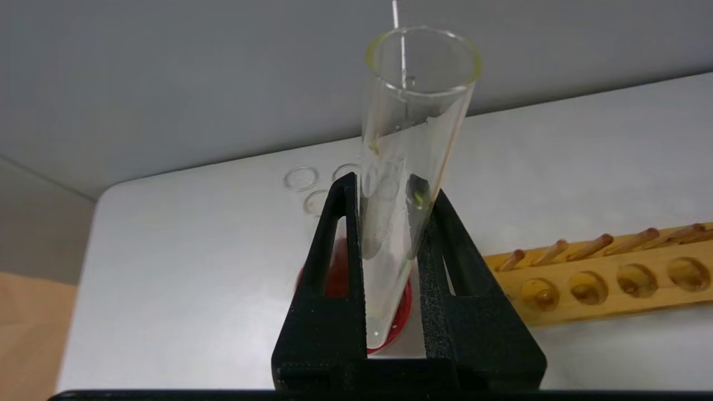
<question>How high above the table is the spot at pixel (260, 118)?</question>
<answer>around 2.2 inches</answer>
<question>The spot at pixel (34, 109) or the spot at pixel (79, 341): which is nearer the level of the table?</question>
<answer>the spot at pixel (79, 341)</answer>
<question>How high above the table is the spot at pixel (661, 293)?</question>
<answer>around 3.4 inches</answer>
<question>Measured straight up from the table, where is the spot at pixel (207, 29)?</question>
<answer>around 6.7 inches</answer>
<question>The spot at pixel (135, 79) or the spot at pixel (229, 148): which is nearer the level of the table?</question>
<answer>the spot at pixel (229, 148)</answer>
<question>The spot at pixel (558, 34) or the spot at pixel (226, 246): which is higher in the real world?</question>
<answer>the spot at pixel (558, 34)</answer>
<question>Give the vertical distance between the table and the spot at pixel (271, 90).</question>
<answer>around 3.5 inches</answer>
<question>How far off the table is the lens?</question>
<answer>around 13.5 inches</answer>
